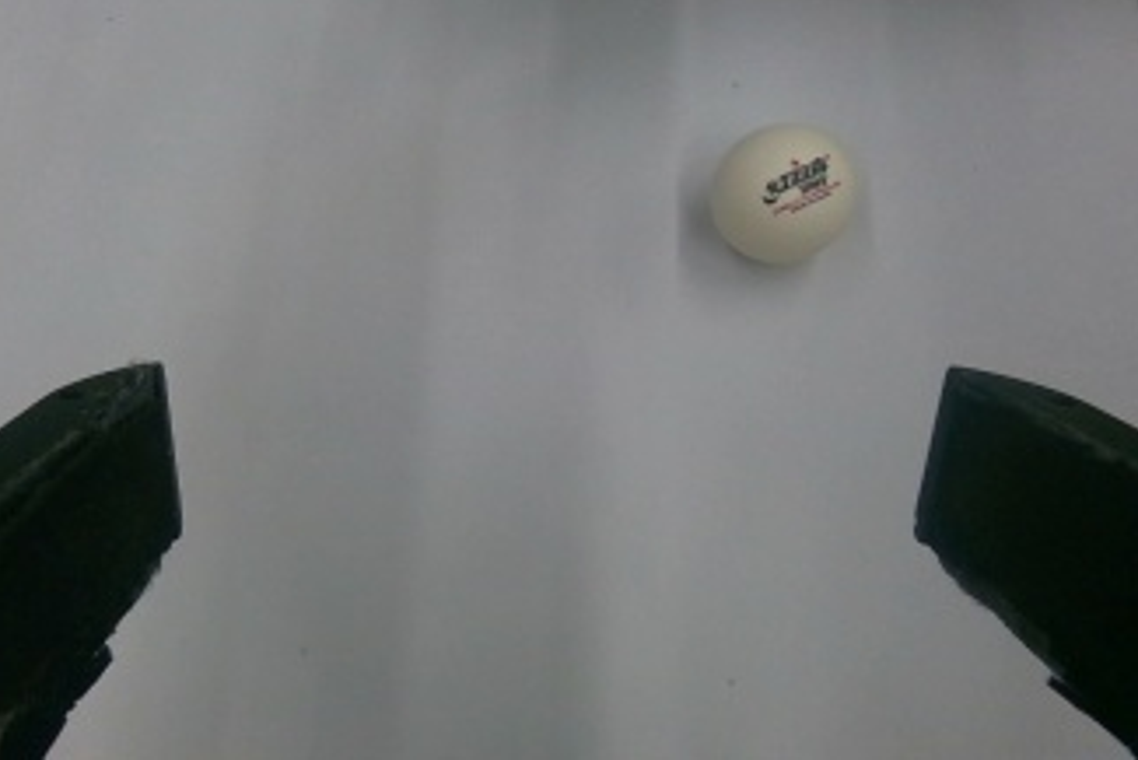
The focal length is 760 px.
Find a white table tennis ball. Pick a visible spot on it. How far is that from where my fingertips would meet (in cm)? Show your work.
Where the fingertips would meet: pixel (548, 383), depth ≈ 11.2 cm
White table tennis ball: pixel (786, 187), depth ≈ 20.2 cm
Ahead = object depth − fingertip depth = 20.2 − 11.2 = 9.0 cm
Right of the fingertips ≈ 7.2 cm
Down from the fingertips ≈ -4.7 cm
Distance = √(ahead² + right² + down²) = √(9.0² + 7.2² + (-4.7)²) = 12.4 cm
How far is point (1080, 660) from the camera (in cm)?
7.0
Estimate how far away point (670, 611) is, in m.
0.216
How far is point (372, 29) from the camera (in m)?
0.291
